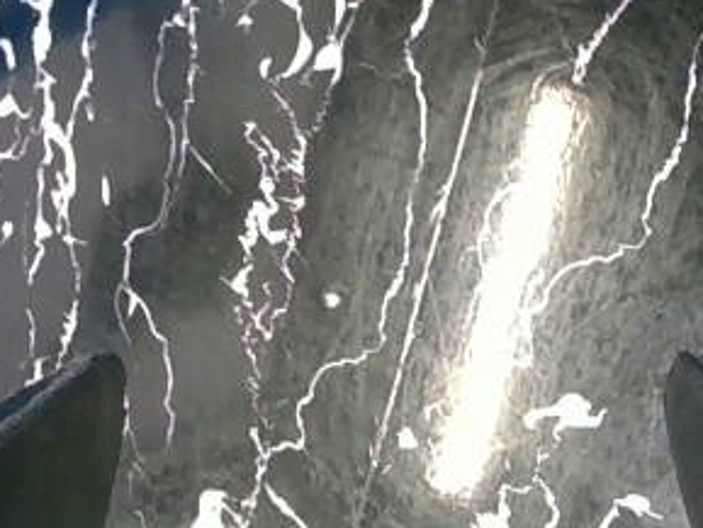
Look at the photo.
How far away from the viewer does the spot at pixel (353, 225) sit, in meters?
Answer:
0.291 m, roughly.
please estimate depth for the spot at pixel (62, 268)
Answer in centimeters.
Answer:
Somewhere near 36.8 cm.
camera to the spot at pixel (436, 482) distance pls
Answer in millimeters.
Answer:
Roughly 290 mm.
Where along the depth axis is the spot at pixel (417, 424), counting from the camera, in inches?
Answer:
Around 11.4 in.
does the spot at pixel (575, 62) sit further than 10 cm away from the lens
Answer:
yes
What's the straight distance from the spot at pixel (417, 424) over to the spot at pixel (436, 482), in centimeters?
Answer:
About 1.9 cm, straight-line.
